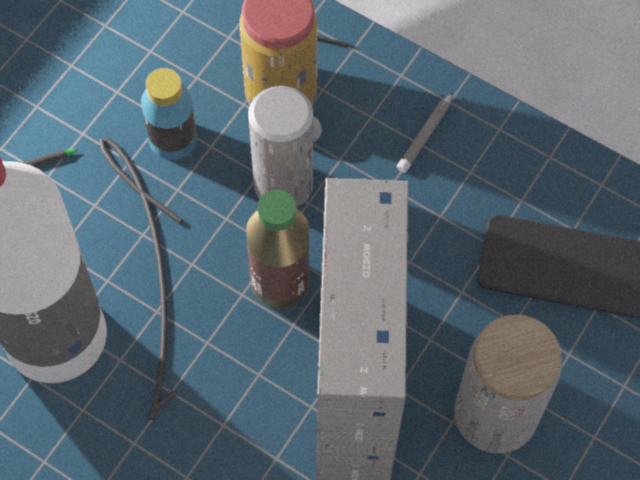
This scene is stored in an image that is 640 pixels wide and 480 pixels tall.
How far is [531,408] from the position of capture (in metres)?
1.075

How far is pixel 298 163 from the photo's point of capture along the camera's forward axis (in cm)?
119.9

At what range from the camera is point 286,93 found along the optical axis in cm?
117.1

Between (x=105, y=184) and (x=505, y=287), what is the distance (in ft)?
1.216

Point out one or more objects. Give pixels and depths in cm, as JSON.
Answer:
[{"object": "pen", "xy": [424, 134], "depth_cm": 129.8}]

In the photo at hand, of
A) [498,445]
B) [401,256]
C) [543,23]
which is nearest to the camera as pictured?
[401,256]

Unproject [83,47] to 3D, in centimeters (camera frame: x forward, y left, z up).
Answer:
(134.7, 22.4, 18.3)

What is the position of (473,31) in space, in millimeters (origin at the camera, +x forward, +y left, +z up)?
(2360, -255, 347)

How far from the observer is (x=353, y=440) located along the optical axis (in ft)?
3.504

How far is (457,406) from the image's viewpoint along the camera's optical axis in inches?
45.90

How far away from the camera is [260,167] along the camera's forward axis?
1.212 meters

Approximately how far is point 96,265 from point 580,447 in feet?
1.463

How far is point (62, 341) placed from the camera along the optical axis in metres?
1.132

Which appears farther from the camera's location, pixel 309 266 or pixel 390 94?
pixel 390 94

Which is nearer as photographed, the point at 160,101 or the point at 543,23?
the point at 160,101

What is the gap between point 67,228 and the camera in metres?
1.027

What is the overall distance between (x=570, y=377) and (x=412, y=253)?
0.175 meters

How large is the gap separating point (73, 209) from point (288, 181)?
0.203m
